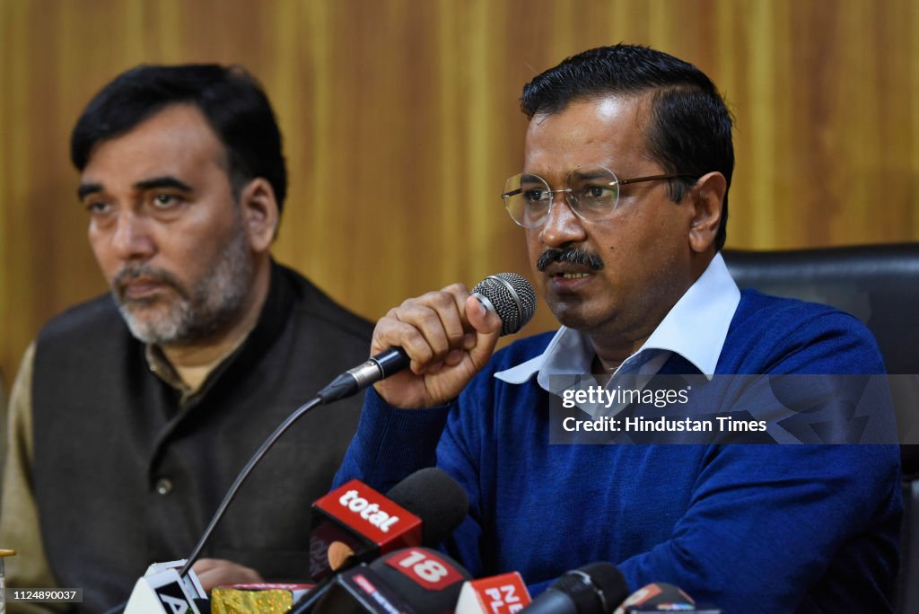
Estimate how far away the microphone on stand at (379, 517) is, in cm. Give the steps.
Edge pixels: (310, 538), (466, 493)
Actual size ≈ 11.0 cm
Size in pixels = √((466 − 310)² + (538 − 493)²) = 162 px
Focal length ≈ 3610 px
Depth = focal length × actual size / size in pixels = 3610 × 11.0 / 162 = 245.1 cm
